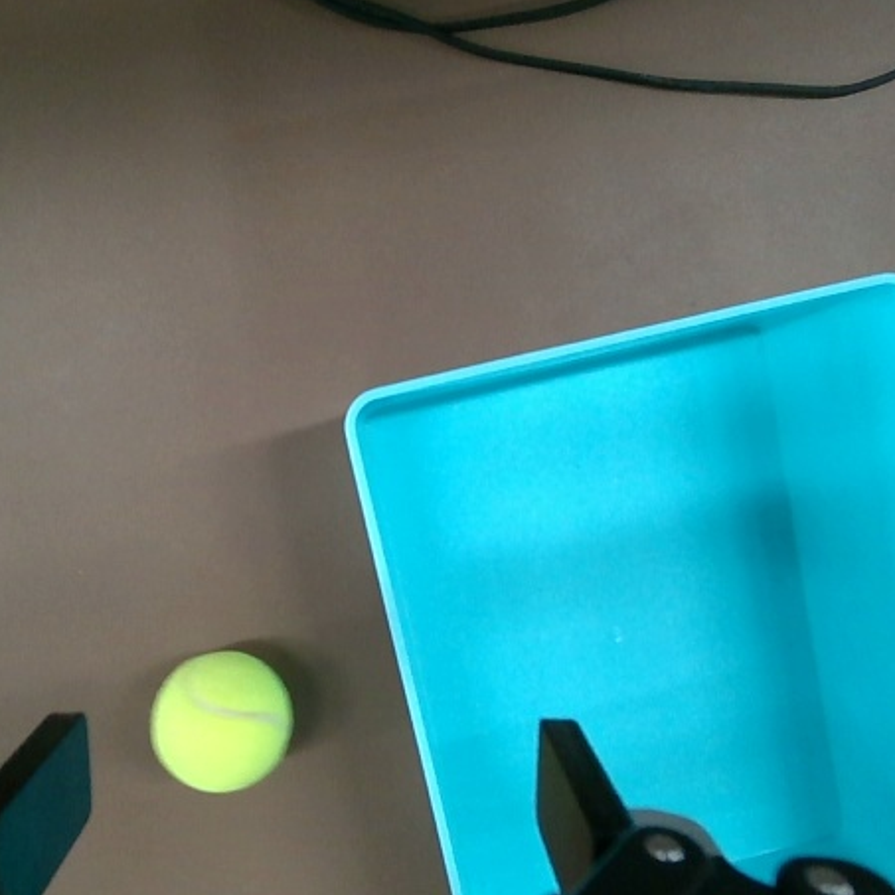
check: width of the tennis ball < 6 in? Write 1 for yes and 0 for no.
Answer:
1
